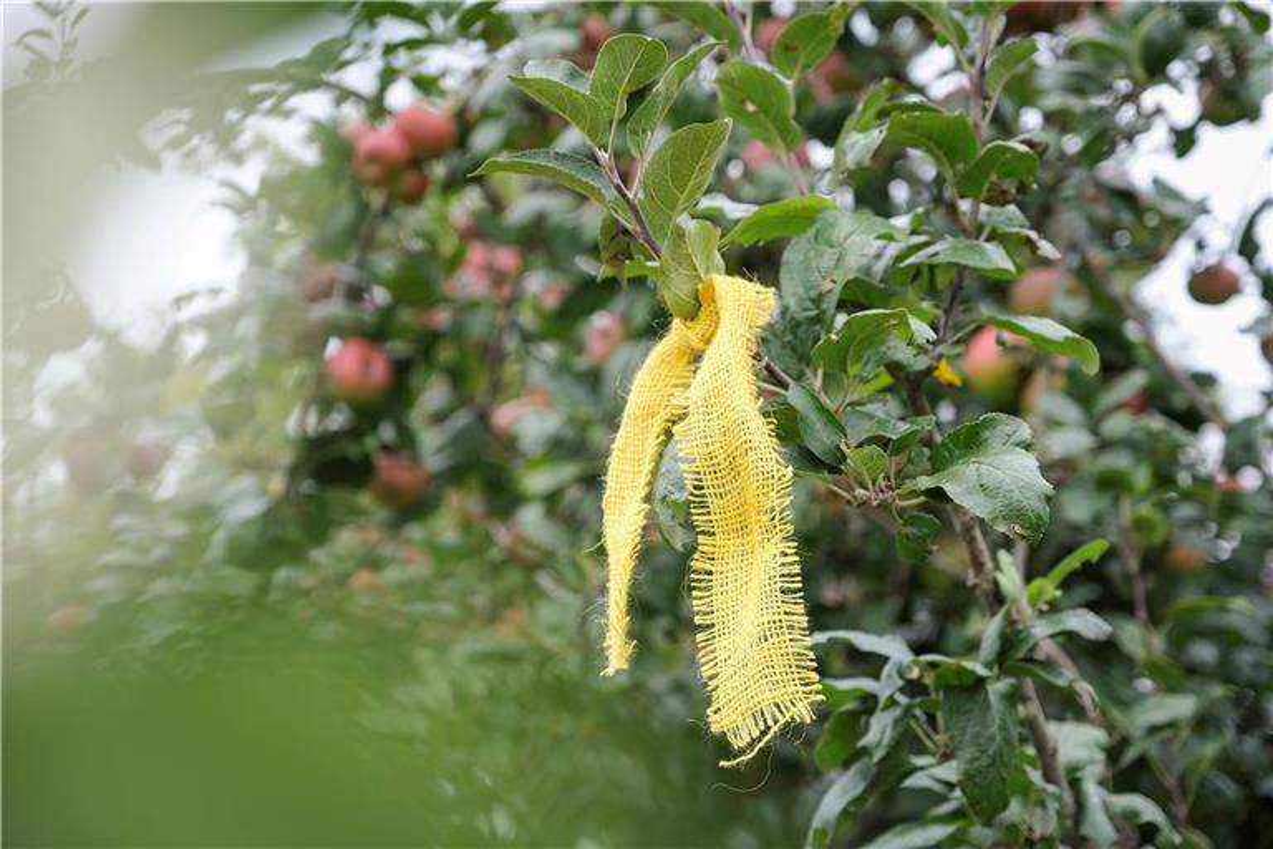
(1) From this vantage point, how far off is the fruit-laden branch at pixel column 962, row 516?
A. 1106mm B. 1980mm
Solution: A
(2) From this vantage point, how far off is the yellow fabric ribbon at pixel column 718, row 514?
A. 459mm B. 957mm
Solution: B
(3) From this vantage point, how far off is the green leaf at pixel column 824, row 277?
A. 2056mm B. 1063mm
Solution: B
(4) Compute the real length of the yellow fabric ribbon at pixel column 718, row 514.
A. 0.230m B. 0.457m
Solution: A
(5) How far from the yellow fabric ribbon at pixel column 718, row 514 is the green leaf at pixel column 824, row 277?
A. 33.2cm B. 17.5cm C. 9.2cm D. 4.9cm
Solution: B
